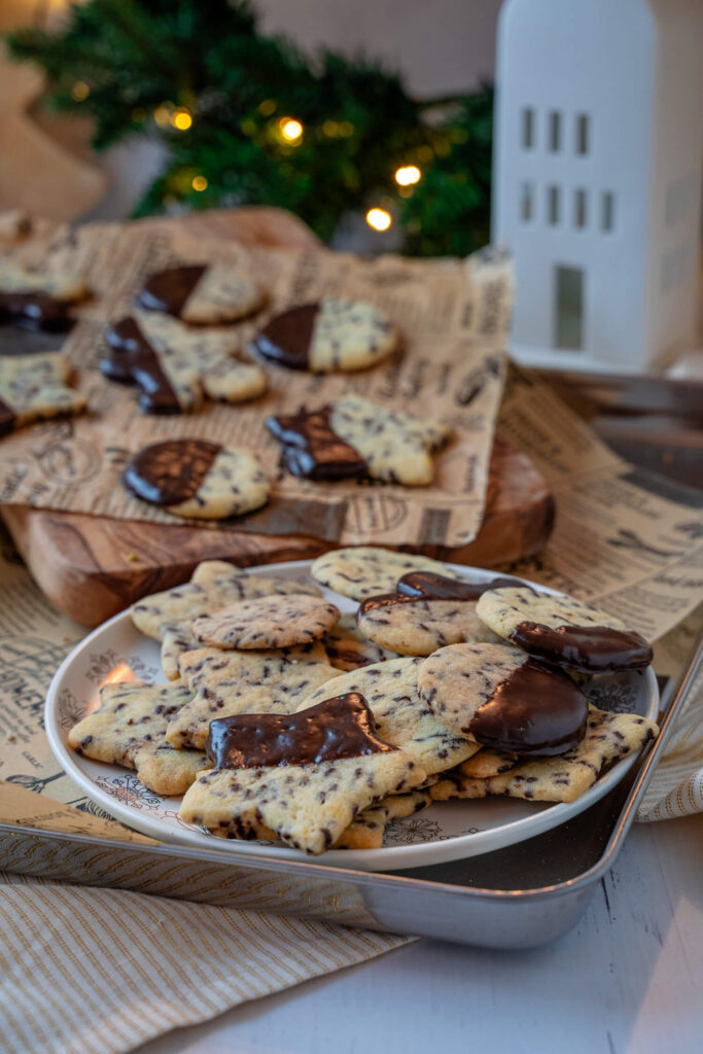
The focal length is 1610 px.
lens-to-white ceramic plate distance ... 21.3 inches
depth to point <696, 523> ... 32.0 inches
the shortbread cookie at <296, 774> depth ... 20.9 inches
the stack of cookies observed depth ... 21.9 inches
